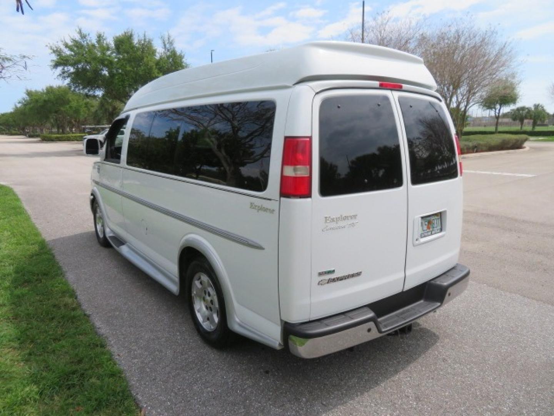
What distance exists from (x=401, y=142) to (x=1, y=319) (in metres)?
3.97

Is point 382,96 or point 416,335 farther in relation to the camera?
point 416,335

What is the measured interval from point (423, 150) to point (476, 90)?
24250 millimetres

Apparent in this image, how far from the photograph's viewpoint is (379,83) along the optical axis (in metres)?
2.68

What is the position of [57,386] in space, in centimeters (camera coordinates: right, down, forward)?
(-157, 127, 271)

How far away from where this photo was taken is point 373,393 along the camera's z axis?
2.68 metres

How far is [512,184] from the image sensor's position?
38.8 feet

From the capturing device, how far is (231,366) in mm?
2982

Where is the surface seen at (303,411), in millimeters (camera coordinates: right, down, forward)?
(174, 1341, 2502)

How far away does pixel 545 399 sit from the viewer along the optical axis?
8.48 ft

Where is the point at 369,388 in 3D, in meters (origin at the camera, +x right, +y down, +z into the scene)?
(0.66, 1.29, 2.73)

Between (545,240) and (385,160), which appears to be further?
(545,240)

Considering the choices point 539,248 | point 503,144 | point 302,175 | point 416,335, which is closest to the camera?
point 302,175

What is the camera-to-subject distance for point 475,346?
322 cm

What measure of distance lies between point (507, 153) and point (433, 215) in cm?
2518

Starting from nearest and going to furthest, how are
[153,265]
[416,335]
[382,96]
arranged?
[382,96] < [416,335] < [153,265]

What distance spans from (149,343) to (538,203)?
9316 mm

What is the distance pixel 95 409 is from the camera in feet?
8.23

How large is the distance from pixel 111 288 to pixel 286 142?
3.19m

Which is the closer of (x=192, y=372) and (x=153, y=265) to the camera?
(x=192, y=372)

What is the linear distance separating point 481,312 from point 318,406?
7.16ft

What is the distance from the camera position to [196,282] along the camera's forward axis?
3.38 meters

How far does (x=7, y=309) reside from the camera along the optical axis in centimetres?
384
